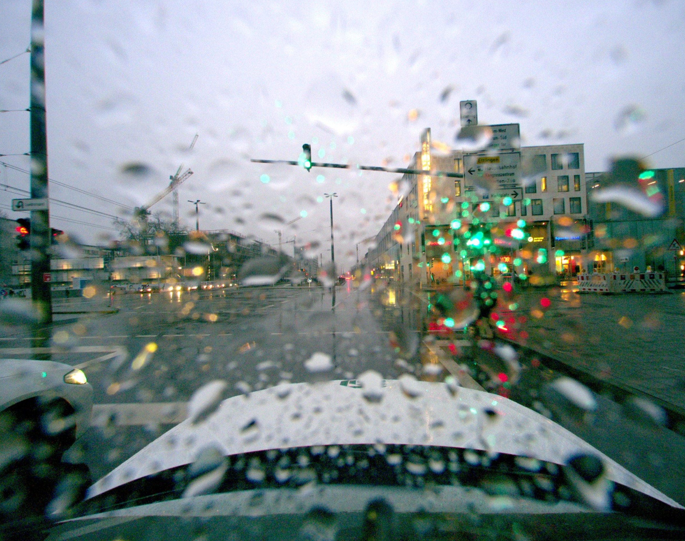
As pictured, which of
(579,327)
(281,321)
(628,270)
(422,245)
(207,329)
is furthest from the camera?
(422,245)

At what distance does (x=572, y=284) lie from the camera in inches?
848

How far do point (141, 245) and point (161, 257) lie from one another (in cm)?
1851

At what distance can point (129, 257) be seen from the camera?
69266 millimetres

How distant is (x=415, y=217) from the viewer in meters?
46.9

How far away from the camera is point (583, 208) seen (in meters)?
41.7

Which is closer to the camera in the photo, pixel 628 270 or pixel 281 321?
pixel 281 321

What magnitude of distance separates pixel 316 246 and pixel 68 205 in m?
29.6

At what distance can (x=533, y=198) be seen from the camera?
9305 mm

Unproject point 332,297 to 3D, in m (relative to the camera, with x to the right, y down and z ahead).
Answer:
(-1.33, 3.75, 39.46)

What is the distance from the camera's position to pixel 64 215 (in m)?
10.5

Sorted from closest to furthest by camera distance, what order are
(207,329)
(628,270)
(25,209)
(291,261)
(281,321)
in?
1. (207,329)
2. (281,321)
3. (25,209)
4. (628,270)
5. (291,261)

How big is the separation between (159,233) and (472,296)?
294ft

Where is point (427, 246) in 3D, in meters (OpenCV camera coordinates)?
(14.69, -3.95, 47.10)

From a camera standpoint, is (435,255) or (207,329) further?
(435,255)

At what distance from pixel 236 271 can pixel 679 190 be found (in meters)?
80.6

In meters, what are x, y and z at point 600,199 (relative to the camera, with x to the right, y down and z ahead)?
(43.32, -11.73, 44.55)

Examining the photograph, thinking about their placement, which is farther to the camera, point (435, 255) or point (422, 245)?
point (435, 255)

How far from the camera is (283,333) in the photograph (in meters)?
7.74

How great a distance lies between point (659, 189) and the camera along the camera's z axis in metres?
43.6

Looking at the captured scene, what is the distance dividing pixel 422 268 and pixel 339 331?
38.5m

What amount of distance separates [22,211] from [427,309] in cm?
4199

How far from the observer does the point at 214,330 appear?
828 cm
